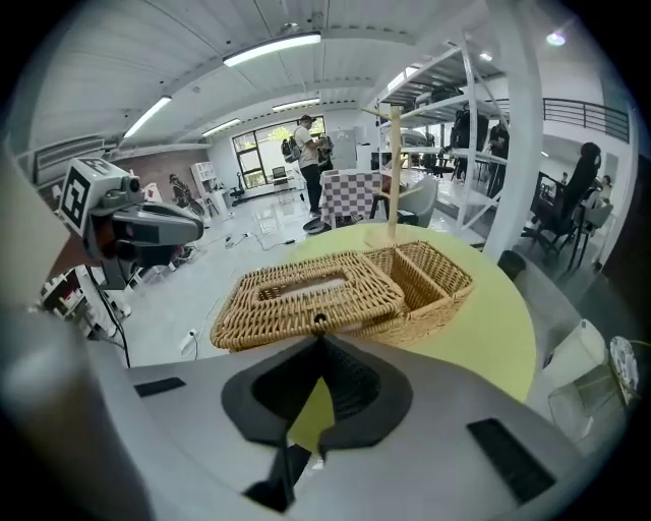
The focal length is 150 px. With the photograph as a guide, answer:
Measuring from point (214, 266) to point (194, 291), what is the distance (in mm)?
480

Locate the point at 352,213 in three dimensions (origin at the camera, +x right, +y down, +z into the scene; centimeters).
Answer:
(34.1, -51.7, 173.3)

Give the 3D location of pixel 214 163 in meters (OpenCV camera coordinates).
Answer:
(-3.990, -3.456, 4.419)

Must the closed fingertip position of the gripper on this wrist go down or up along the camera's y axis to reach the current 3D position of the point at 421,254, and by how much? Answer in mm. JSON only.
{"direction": "up", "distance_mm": 58}

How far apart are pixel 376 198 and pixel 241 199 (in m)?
5.660

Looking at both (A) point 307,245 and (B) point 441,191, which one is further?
(B) point 441,191

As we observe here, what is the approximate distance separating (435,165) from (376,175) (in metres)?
2.064

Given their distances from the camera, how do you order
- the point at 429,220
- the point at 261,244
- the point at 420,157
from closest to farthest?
the point at 429,220
the point at 261,244
the point at 420,157

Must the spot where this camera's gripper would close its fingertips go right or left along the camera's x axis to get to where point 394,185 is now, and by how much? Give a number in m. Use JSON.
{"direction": "right", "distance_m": 0.184}

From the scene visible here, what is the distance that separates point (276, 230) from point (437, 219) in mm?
2404

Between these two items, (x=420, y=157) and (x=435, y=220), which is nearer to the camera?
(x=435, y=220)

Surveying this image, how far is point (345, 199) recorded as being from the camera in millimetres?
1644

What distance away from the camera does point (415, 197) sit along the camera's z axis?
3.212ft

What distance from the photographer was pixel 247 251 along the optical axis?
2024mm

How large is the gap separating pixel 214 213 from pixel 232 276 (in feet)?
14.408

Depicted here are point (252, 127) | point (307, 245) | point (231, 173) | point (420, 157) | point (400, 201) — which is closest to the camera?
point (307, 245)

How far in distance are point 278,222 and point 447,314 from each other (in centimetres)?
291.4

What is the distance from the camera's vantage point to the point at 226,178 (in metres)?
4.774

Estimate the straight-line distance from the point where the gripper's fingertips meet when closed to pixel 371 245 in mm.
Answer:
345

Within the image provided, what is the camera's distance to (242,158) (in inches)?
177.41

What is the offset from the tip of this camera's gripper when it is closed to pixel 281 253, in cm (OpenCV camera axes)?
(-50.7, -9.8, 174.5)

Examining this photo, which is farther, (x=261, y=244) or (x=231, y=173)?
(x=231, y=173)

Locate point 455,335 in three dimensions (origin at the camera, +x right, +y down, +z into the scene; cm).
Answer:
(21.1, 12.4, 18.5)

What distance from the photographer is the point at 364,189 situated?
5.167 feet

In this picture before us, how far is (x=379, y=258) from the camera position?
0.243 metres

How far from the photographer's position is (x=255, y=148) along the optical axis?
4380 millimetres

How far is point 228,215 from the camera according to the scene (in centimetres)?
401.5
